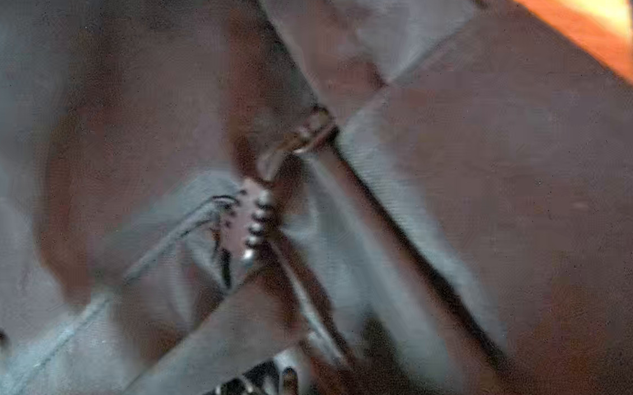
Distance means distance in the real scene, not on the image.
Measured point to point, point (542, 207) and point (394, 28) are six centimetres apart.
The image puts point (592, 7) at a depth of ten centimetres.
The distance from the camera to point (542, 207) is nine centimetres.
The range from the camera to point (345, 334) is eleven centimetres.
